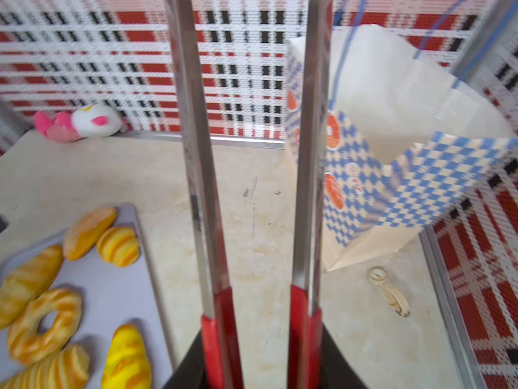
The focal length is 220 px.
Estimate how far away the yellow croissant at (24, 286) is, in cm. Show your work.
True span ≈ 5.9 cm
Endpoints: (11, 272), (35, 297)
Span in pixels = √((35 - 11)² + (297 - 272)²) = 35 px
Distance = focal length × true span / span in pixels = 220 × 5.9 / 35 = 37.1 cm
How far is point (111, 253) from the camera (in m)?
0.411
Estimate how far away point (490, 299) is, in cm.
35.8
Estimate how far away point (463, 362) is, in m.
0.350
